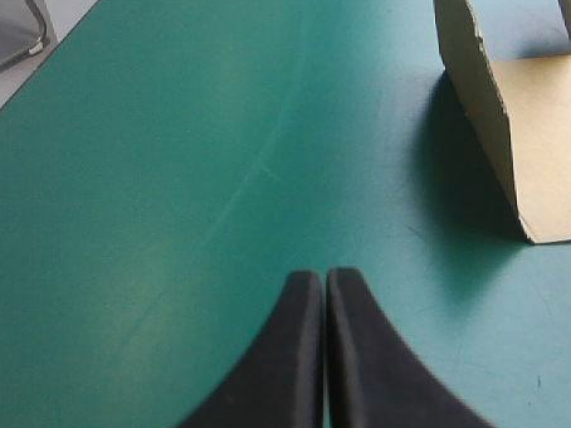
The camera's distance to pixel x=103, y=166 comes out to 395 mm.
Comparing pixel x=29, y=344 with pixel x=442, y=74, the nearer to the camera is pixel x=29, y=344.
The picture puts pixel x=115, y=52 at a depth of 484 mm.
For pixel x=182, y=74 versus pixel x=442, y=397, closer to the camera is pixel x=442, y=397.
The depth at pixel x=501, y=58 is 467 mm.
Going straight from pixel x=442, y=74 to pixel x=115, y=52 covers 253 mm.
